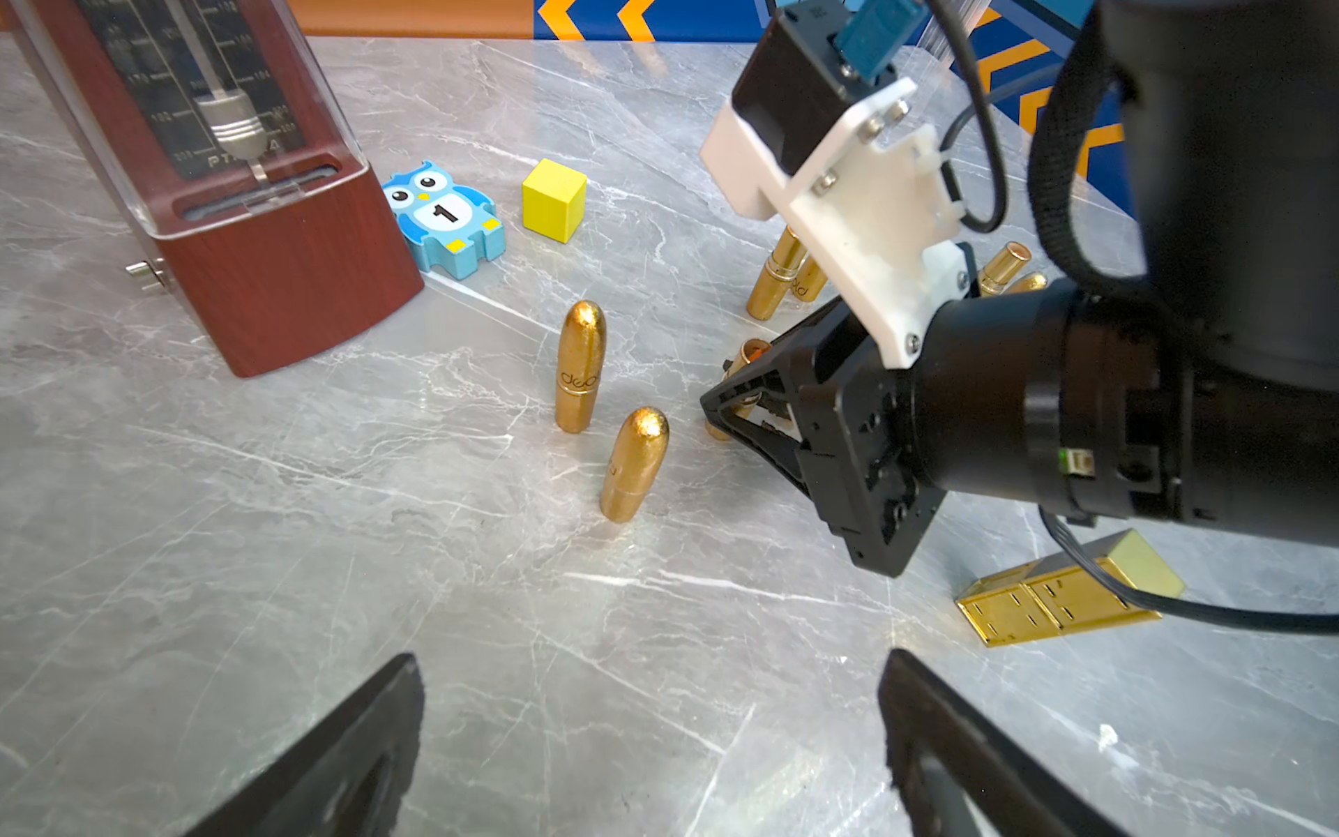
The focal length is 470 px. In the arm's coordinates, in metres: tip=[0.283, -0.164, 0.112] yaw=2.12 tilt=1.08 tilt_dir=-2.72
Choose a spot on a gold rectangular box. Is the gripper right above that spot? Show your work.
Gold rectangular box: at (1064, 596)
Where the gripper would land: (596, 710)
Error right in the image ~ 0.177 m
Error up in the image ~ 0.034 m
Image right, in the arm's axes = (cos(yaw), sin(yaw)) = (cos(2.12), sin(2.12)) = (-0.522, 0.853)
Image up, in the arm's axes = (-sin(yaw), cos(yaw)) = (-0.853, -0.522)
Move = error right * image right + error up * image up = 0.177 * (-0.522, 0.853) + 0.034 * (-0.853, -0.522) = (-0.121, 0.133) m
Goal = tip + move = (0.283, -0.164) + (-0.121, 0.133) = (0.162, -0.031) m
Length of the move = sqrt((-0.121)**2 + 0.133**2) = 0.180 m
Lined up (within 0.02 m)? 0.180 >= 0.02, so no
